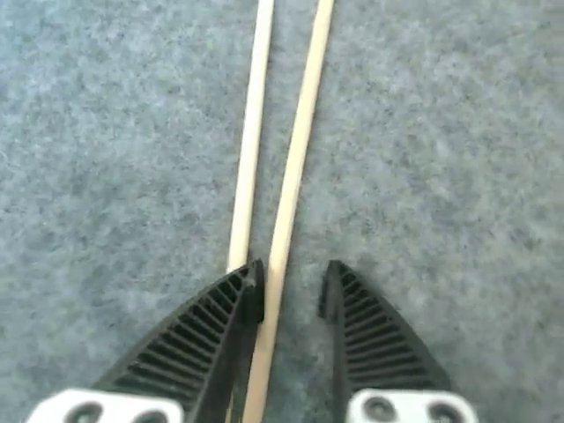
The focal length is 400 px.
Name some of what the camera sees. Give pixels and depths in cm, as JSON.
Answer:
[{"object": "grey carpet", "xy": [458, 132], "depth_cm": 14.6}, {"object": "inner chopstick", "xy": [300, 132], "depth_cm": 14.2}, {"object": "outer chopstick", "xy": [251, 132], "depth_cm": 14.1}]

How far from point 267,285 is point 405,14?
12.2cm

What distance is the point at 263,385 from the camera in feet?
0.402

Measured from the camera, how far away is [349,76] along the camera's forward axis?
15.2cm

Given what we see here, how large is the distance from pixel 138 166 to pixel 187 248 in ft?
0.113

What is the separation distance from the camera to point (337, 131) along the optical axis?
145mm

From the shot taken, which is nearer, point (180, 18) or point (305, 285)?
point (305, 285)

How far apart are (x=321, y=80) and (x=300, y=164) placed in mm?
37

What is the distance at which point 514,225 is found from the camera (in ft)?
0.445

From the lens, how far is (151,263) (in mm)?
130

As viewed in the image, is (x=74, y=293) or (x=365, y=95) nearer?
(x=74, y=293)

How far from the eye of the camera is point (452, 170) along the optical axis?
0.464 ft

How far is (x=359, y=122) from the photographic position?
0.481ft

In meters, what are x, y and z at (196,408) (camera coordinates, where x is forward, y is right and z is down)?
(0.078, -0.019, 0.038)

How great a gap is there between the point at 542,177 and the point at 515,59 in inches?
1.97

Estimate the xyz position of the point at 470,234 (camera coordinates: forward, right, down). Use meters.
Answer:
(0.135, 0.060, 0.008)

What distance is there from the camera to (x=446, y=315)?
0.127 metres
